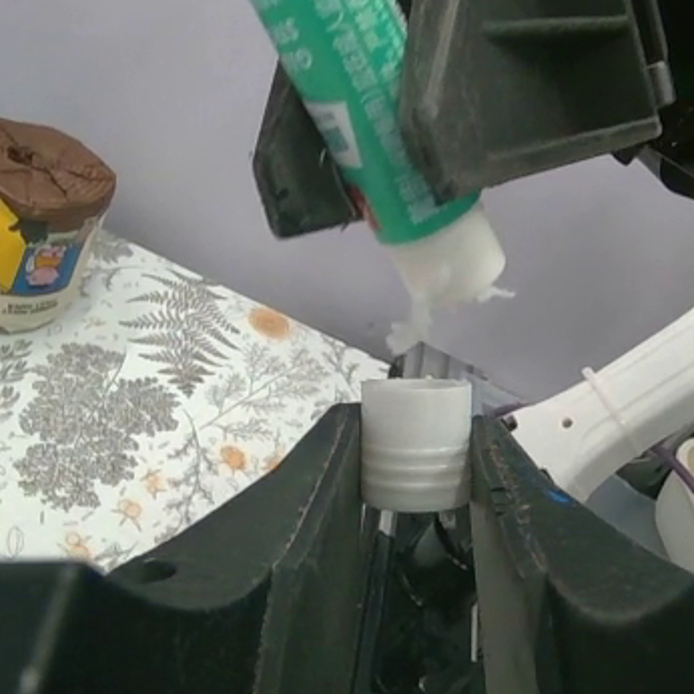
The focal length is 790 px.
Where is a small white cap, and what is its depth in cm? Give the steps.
Position in the image: (414, 416)
Edge pixels: (416, 380), (416, 512)
Apparent size = 512 − 380 = 132 px
True size ≈ 2.2 cm
Depth = focal length × true size ÷ apparent size = 790 × 2.2 ÷ 132 = 13.2 cm
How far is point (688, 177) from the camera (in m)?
0.297
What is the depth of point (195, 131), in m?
0.699
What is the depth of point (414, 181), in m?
0.120
